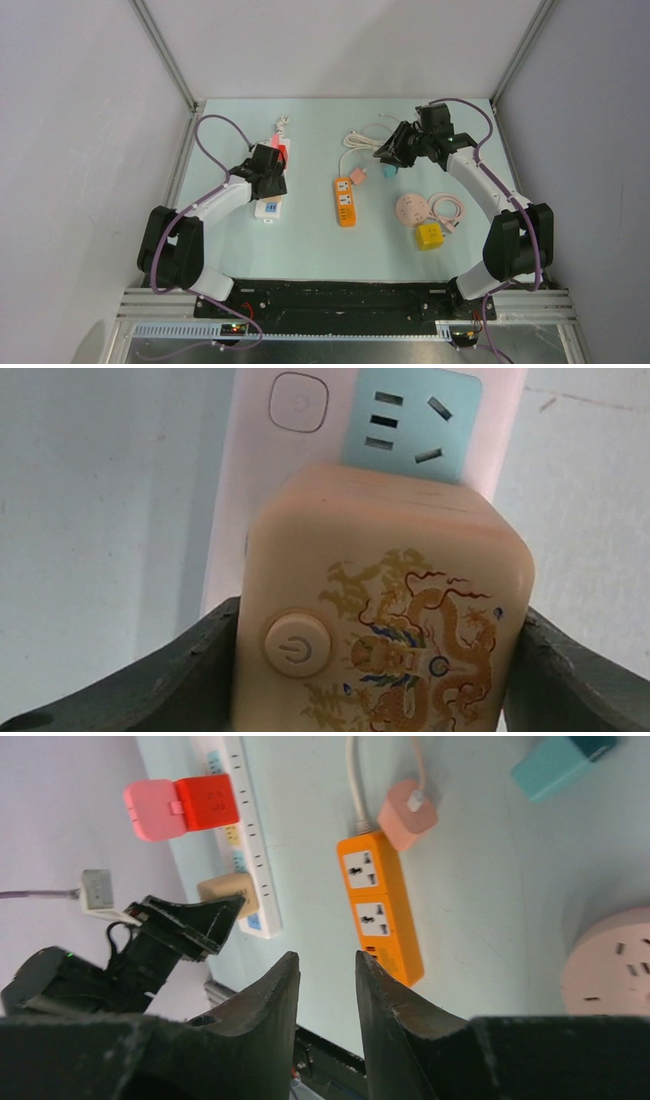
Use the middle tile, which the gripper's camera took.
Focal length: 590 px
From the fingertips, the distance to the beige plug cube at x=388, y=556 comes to 0.043 m.
